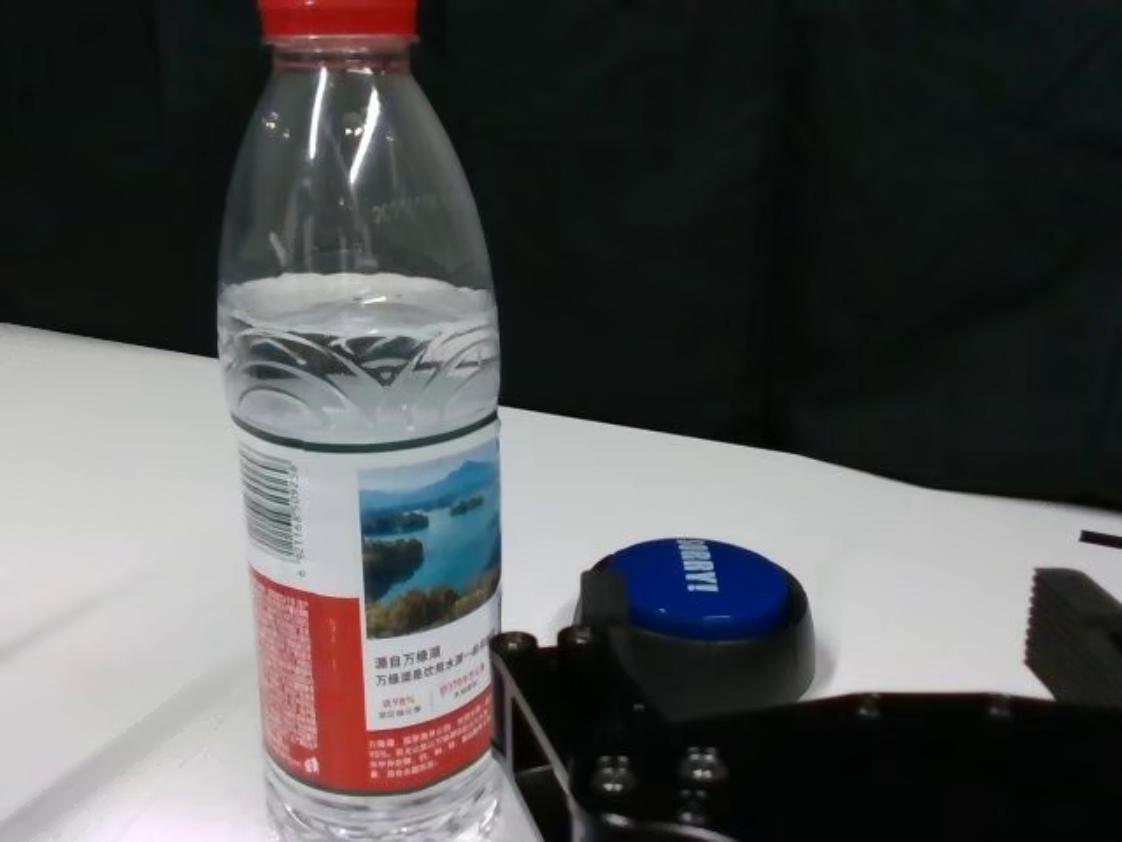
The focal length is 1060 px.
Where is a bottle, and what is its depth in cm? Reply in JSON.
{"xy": [360, 458], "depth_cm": 22.6}
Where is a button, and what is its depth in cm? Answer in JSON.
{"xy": [702, 614], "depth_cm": 34.7}
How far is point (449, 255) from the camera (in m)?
0.23
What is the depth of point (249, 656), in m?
0.39
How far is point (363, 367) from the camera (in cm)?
22.0
